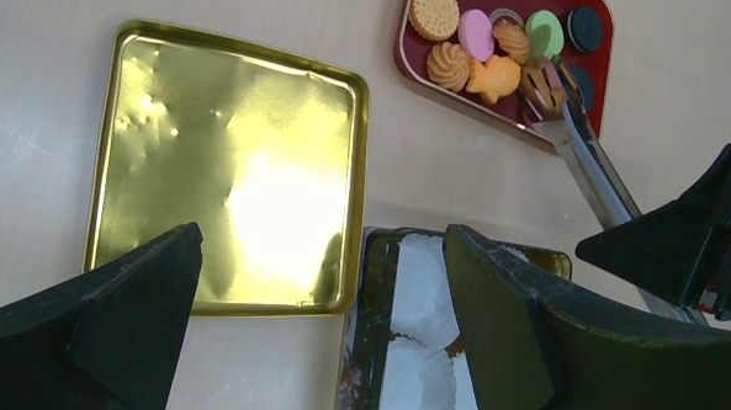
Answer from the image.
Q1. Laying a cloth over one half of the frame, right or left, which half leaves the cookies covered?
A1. right

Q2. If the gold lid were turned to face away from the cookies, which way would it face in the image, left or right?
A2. left

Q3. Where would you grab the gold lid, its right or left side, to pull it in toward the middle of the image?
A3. right

